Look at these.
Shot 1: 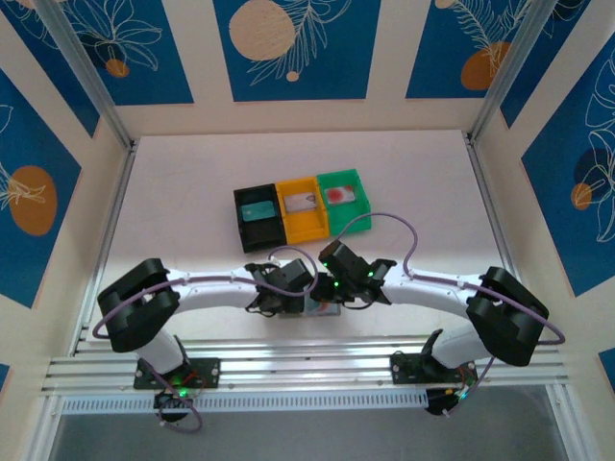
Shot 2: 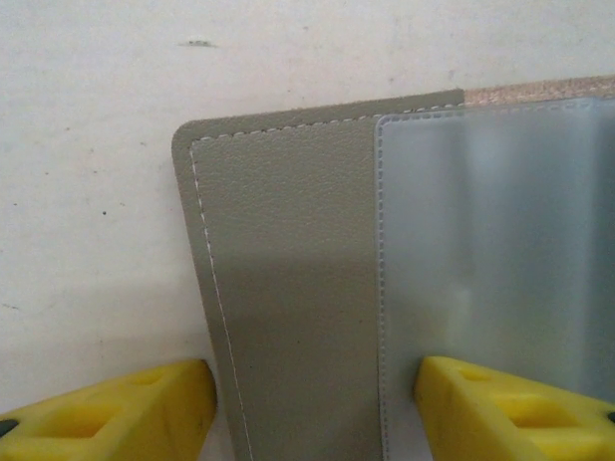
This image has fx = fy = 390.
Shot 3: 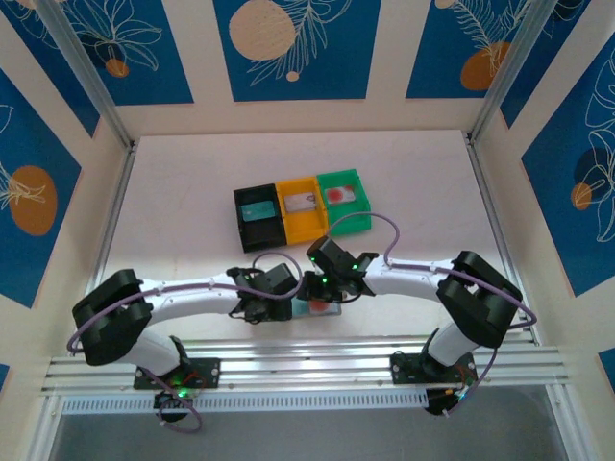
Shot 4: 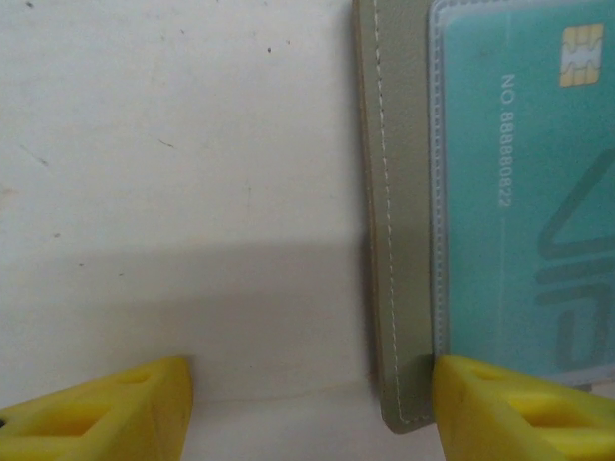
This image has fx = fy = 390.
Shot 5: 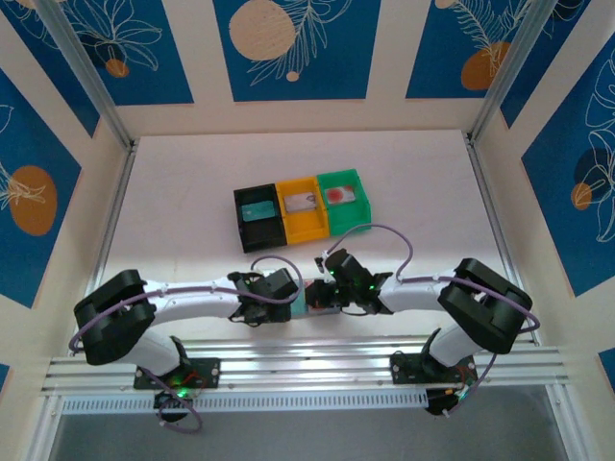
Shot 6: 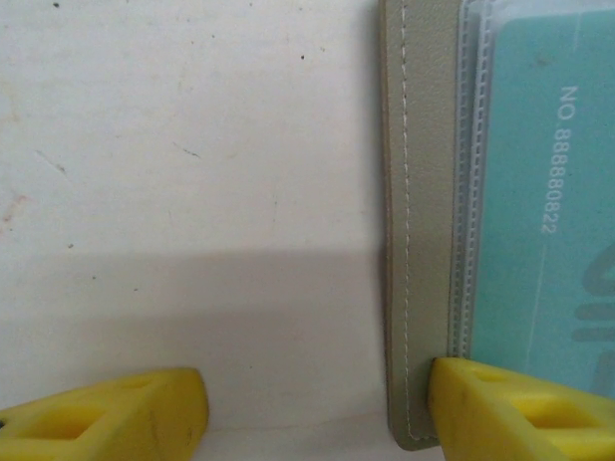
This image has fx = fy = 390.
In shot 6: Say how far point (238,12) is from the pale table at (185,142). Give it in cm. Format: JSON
{"estimate_cm": 2.3}
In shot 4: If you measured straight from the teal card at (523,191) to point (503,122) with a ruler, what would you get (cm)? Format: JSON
{"estimate_cm": 1.6}
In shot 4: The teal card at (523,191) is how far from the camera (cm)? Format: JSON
{"estimate_cm": 8.6}
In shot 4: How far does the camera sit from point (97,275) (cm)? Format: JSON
{"estimate_cm": 8.6}
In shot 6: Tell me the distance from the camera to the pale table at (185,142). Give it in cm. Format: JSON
{"estimate_cm": 6.8}
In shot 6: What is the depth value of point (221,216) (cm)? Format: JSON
{"estimate_cm": 7.2}
